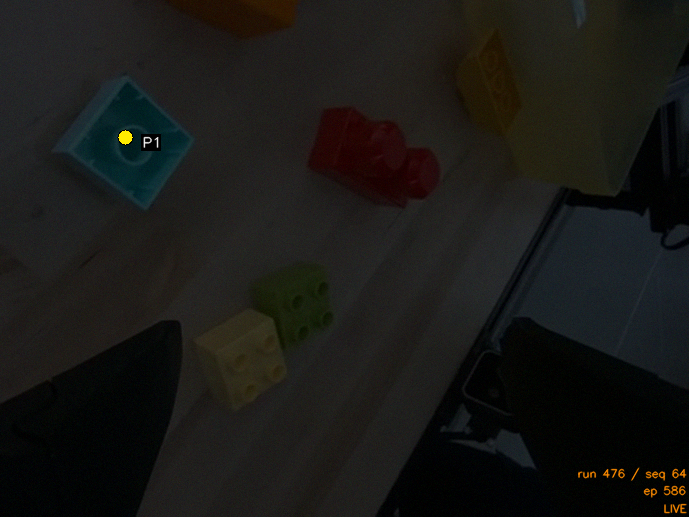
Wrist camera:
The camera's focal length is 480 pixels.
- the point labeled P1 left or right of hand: left
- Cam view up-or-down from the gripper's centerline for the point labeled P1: up
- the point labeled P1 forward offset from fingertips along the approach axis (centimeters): 6.8
